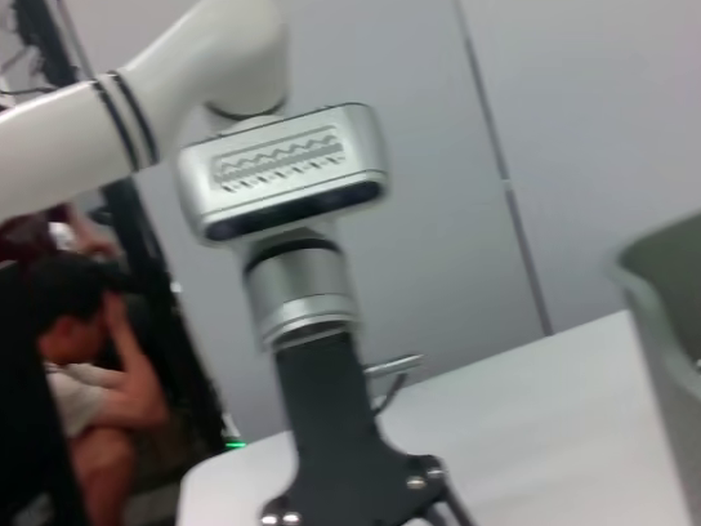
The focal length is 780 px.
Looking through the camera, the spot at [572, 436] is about 62 centimeters away.
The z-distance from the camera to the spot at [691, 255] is 44 centimeters.
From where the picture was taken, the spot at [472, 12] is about 81 centimeters away.
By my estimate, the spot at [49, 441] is 86 centimeters from the camera.
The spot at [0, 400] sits 81 centimeters from the camera.
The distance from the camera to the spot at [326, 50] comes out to 81 centimeters.
